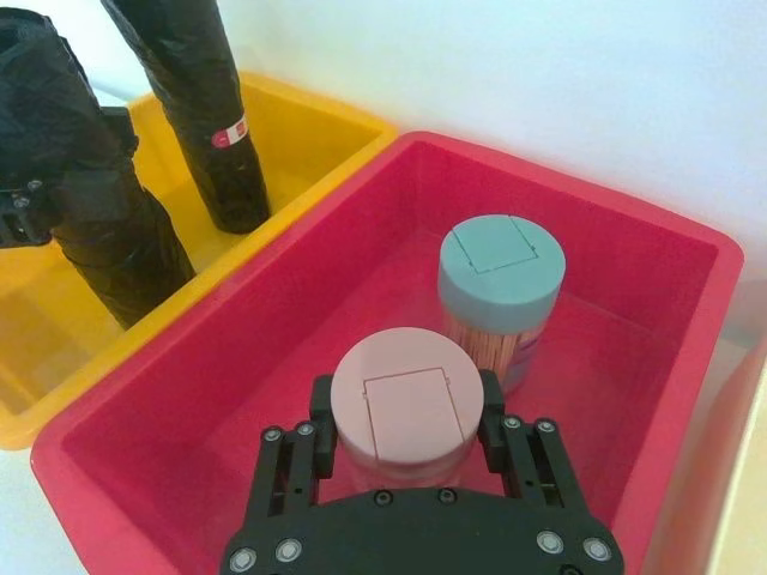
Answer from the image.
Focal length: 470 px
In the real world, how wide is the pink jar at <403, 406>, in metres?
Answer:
Maybe 0.046 metres.
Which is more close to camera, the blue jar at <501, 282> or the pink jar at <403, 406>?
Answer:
the pink jar
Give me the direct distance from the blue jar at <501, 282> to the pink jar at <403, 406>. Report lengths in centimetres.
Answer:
They're about 6.6 centimetres apart.
